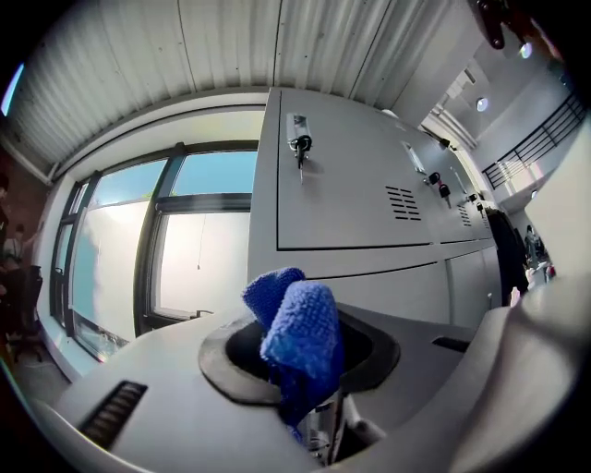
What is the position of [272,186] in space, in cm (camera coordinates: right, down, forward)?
(-3.0, -6.1, 16.9)

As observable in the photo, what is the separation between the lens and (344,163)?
0.664 ft

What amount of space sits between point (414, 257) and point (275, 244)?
199 millimetres

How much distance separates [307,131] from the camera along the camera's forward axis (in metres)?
0.22

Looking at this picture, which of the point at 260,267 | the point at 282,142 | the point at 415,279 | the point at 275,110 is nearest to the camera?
the point at 260,267

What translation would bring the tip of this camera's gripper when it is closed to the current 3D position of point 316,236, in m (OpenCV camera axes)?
(0.014, -0.051, 0.046)

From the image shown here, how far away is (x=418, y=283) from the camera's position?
157mm

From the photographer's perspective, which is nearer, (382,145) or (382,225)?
(382,225)

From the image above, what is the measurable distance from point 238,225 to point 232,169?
0.58m

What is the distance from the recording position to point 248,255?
0.14 meters

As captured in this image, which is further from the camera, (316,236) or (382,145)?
(382,145)

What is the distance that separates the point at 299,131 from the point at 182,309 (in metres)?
1.09

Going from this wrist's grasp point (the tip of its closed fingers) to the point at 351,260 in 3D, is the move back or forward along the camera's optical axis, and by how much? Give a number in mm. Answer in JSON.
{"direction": "forward", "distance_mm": 44}

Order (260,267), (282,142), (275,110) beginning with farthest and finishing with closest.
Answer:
(275,110) → (282,142) → (260,267)

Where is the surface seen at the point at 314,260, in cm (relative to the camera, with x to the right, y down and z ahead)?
(1.9, 2.7, 14.8)

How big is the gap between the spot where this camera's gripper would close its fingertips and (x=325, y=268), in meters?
0.05

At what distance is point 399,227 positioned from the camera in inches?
7.10

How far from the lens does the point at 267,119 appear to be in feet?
0.70

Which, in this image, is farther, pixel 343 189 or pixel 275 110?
pixel 275 110

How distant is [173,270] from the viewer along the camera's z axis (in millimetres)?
736

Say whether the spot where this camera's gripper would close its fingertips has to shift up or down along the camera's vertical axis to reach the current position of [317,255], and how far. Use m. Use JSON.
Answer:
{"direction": "up", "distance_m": 0.031}

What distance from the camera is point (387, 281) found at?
15.2 cm

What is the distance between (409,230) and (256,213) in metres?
0.22

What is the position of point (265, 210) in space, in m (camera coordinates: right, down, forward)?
(-0.036, -0.028, 0.157)

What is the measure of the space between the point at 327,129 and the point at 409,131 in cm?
35.5

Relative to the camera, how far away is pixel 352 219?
0.561 feet

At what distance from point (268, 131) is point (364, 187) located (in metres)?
0.18
